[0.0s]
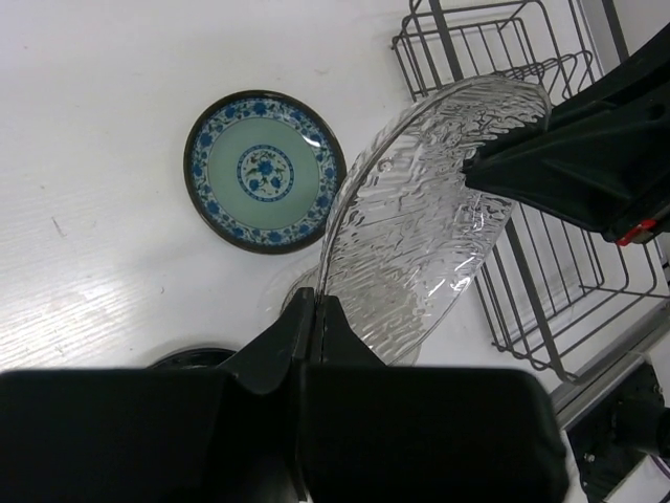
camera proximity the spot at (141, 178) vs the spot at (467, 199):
the spot at (467, 199)
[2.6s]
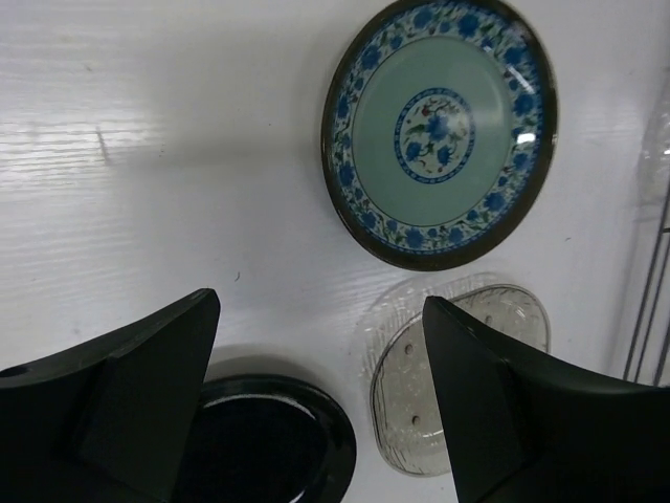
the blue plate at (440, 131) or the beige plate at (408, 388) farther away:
the beige plate
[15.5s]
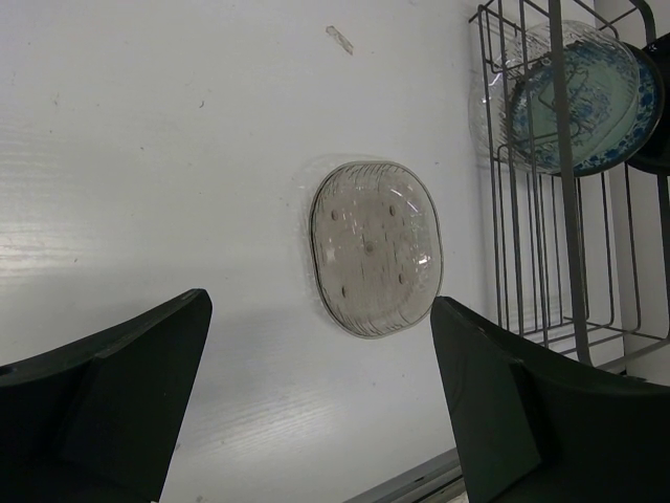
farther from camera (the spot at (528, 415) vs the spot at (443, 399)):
the spot at (443, 399)
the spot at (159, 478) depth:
112mm
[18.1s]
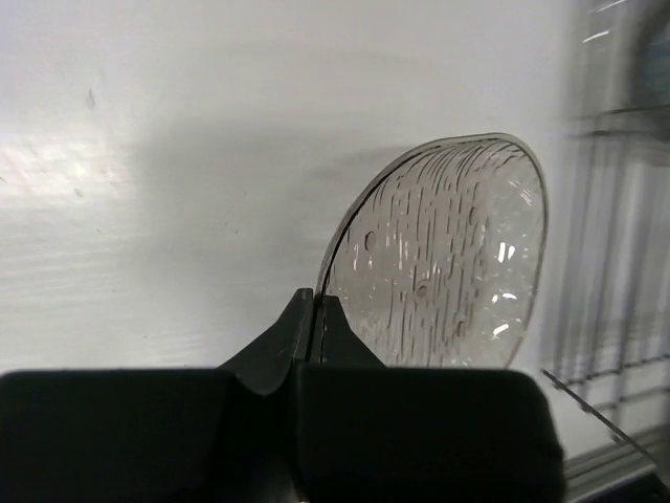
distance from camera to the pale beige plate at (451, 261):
189mm
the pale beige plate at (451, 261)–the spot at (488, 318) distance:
41mm
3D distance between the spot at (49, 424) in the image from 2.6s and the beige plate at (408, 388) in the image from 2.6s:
255mm
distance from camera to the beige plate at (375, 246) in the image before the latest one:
358mm
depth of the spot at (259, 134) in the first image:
381mm
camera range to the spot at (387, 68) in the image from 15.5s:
382mm
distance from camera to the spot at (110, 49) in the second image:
176mm
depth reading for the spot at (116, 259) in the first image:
327mm
